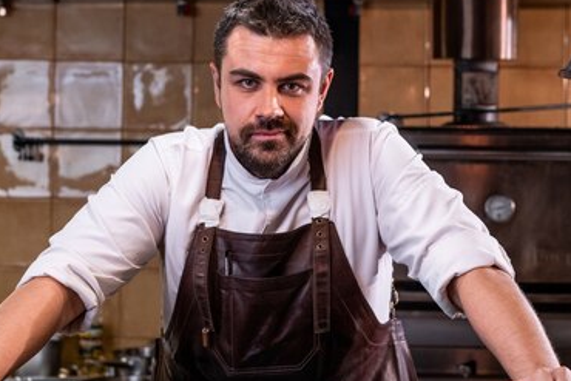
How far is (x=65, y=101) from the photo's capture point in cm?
410

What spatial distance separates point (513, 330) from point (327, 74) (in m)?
0.65

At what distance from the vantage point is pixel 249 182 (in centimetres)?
251

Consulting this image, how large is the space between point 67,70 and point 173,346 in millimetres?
1788

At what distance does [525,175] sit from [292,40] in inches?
57.3

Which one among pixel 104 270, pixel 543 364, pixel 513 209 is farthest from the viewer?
pixel 513 209

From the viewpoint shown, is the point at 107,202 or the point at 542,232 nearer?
the point at 107,202

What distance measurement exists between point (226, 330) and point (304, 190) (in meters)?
0.32

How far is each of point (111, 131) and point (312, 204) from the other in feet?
5.75

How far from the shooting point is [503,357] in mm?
2050

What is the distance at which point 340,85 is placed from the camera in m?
4.04

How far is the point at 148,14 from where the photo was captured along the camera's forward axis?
409 centimetres

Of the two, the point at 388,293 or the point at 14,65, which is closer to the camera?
the point at 388,293

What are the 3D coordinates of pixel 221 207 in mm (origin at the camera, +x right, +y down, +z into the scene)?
(-126, 33, 2501)

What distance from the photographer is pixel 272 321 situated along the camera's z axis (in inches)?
97.1

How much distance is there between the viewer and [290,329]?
2460mm

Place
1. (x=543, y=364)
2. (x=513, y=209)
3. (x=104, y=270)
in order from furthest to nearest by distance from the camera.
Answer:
(x=513, y=209)
(x=104, y=270)
(x=543, y=364)

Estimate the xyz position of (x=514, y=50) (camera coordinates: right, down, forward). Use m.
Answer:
(0.69, -0.43, 3.86)

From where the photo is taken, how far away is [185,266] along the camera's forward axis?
8.18 feet

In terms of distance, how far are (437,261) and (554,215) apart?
1.43 meters

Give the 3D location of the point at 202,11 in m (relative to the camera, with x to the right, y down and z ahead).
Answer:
(-0.27, -0.58, 4.09)

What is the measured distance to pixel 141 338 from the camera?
4.12 m

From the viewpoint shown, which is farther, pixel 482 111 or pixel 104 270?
pixel 482 111
